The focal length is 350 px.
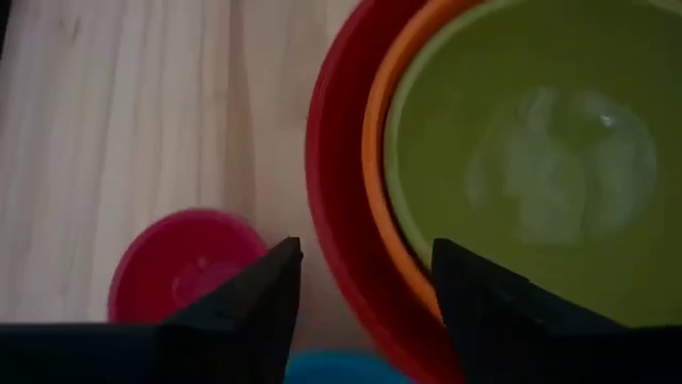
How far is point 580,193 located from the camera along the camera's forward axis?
202 mm

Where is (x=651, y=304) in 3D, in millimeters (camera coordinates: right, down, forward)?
(152, 54, 168)

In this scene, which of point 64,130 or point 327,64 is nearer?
point 327,64

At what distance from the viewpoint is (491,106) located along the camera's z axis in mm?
207

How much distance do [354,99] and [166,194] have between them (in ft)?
0.65

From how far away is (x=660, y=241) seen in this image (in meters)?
0.18

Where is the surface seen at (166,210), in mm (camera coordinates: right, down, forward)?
(-147, 13, 286)

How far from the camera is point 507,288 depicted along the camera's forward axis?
0.237 feet

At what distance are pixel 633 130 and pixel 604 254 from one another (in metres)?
0.07

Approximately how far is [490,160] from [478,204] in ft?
0.09

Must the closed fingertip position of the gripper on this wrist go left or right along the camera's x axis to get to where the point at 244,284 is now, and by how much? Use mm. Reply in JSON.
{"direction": "left", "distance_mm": 31}

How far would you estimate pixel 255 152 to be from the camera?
28.6cm

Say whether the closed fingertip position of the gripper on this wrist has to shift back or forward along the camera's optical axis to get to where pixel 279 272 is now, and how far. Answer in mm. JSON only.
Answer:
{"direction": "back", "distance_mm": 32}

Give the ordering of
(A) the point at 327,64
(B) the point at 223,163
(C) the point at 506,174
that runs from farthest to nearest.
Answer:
1. (B) the point at 223,163
2. (C) the point at 506,174
3. (A) the point at 327,64

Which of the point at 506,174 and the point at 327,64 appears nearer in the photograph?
the point at 327,64

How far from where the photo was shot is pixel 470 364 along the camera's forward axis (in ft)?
0.27

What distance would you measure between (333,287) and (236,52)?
223 millimetres

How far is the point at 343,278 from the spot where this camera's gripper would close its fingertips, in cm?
4.6

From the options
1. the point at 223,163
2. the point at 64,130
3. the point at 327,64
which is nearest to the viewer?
the point at 327,64

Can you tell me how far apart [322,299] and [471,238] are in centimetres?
11.6

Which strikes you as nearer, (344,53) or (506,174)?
(344,53)

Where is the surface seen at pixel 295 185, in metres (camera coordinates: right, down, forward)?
(-0.038, -0.008, 0.274)

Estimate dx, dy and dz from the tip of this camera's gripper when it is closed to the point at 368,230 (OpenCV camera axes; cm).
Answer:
(0.2, -0.1, 6.1)

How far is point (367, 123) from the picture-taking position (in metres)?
0.18

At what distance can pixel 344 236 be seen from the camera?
0.16 metres

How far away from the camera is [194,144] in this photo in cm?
29.6

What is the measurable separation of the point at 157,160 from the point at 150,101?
0.191 ft
